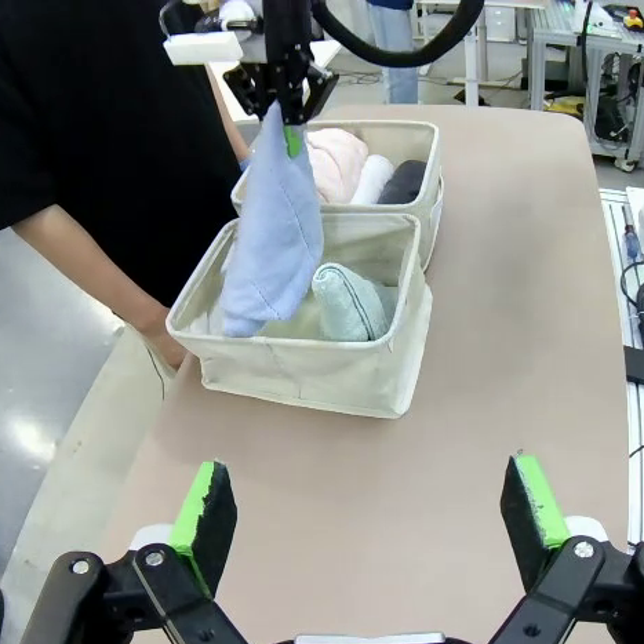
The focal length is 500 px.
What's the depth of the light blue towel at (279, 244) in this frame in cm?

50.6

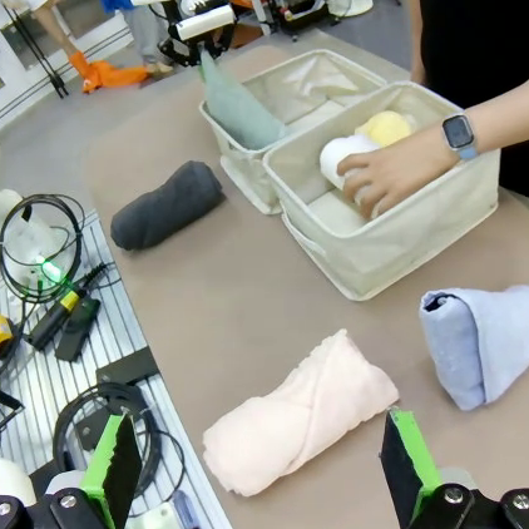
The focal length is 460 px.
What's the depth of the pink towel at (335, 390) in this frame in cm?

47.4

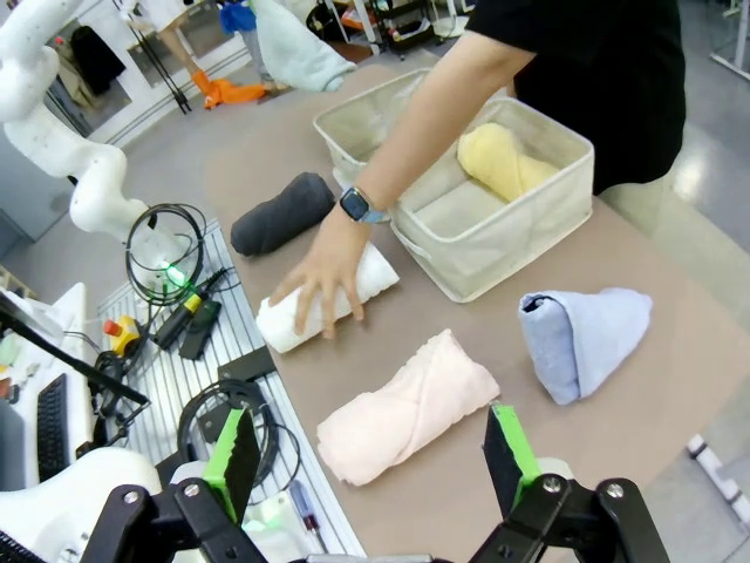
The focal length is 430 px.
What's the depth of the pink towel at (379, 428) in this frame in cm?

46.6

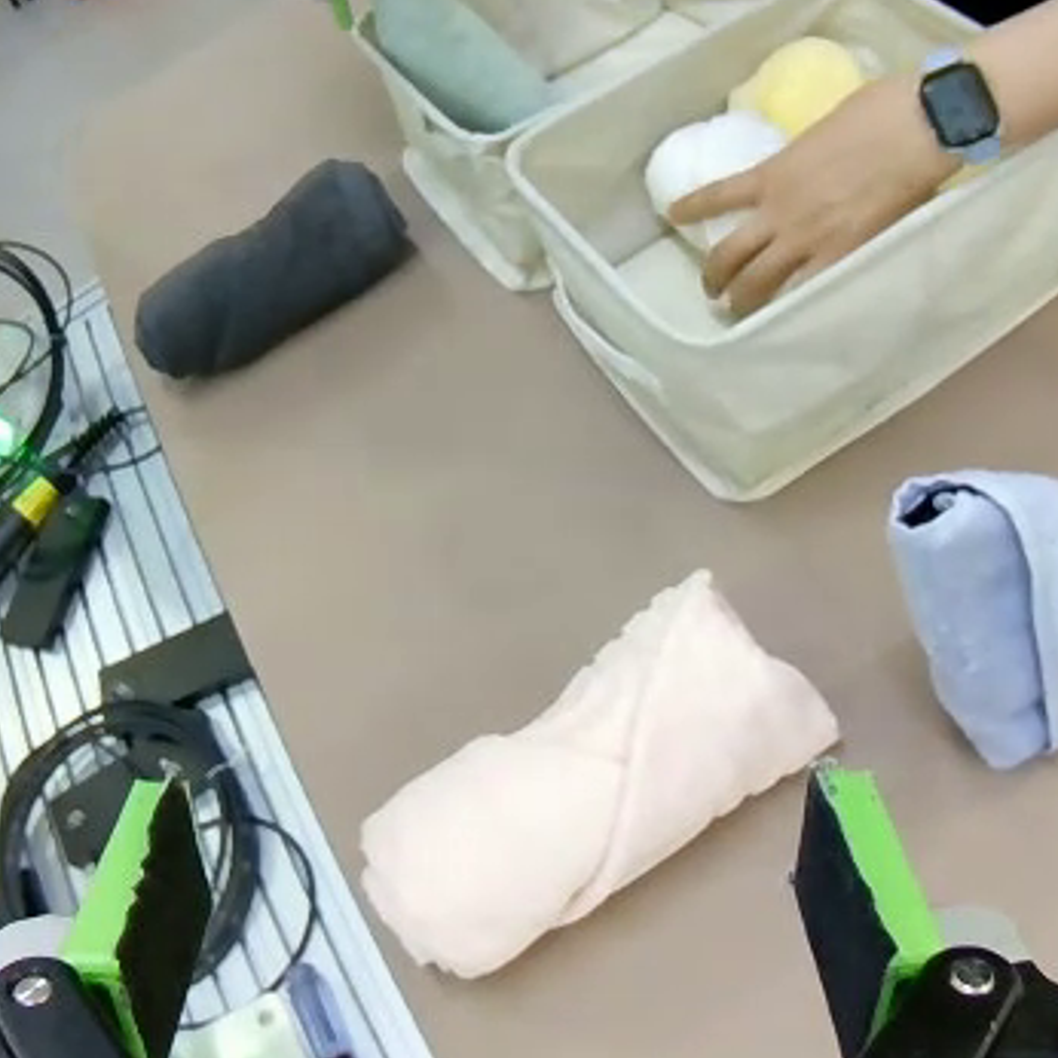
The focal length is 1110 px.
What's the depth of the pink towel at (542, 821) in this frame in cm?

46.5

